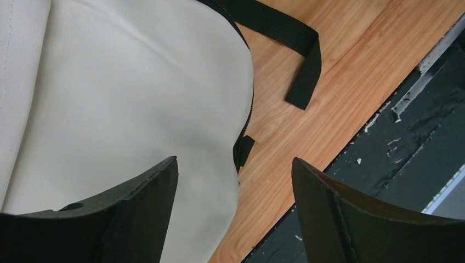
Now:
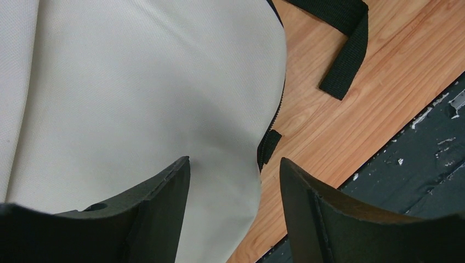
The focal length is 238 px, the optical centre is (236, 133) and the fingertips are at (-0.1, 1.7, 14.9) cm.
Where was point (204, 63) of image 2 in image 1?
[187, 78]
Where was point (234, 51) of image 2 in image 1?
[211, 69]
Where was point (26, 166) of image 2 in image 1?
[24, 174]
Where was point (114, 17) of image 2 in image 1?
[110, 43]
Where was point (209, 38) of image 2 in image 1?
[190, 58]
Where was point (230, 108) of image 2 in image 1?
[209, 115]
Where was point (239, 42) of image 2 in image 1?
[214, 61]
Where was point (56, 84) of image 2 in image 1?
[55, 100]
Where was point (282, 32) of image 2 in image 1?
[249, 53]
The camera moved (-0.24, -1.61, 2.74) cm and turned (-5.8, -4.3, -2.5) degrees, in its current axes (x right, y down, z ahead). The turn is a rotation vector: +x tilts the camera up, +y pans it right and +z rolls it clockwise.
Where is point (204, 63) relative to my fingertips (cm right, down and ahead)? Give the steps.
Same point in image 1: (187, 78)
Lens distortion: small
Without the rotation = (187, 78) rotated by (5.8, 4.3, 2.5) degrees = (207, 51)
Shift in y = 51 - 63 = -12 px
Pixels from centre = 51 - 133 = -82 px
Depth = (focal length × move down - pixels from centre × move ahead) / shift = (238 × (-1.61) - (-82) × 2.74) / (-12) = (-383.18 - (-224.68)) / (-12) = -158.5 / (-12) = 13.2 cm
Right of the camera = (x - centre x) × depth / focal length = (204 - 236) × 13.2 / 238 = -1.8 cm
Down from the camera = (y - centre y) × depth / focal length = (63 - 133) × 13.2 / 238 = -3.9 cm
Offset = (right, down, depth) - fingertips = (-1.8, -3.9, 13.2) - (-0.1, 1.7, 14.9) = (-1.7, -5.6, -1.7) cm
Between the fingers? no
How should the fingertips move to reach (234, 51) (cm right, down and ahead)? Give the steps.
Same point in image 1: (211, 69)
Lens distortion: small
Without the rotation = (211, 69) rotated by (5.8, 4.3, 2.5) degrees = (232, 42)
Shift in y = 42 - 51 = -9 px, too small to triangulate
Depth ≈ 14.1 cm
Right of the camera = (x - centre x) × depth / focal length = (234 - 236) × 14.1 / 238 = -0.1 cm
Down from the camera = (y - centre y) × depth / focal length = (51 - 133) × 14.1 / 238 = -4.9 cm
Offset = (right, down, depth) - fingertips = (-0.1, -4.9, 14.1) - (-0.1, 1.7, 14.9) = (0.0, -6.6, -0.8) cm
Between the fingers? no
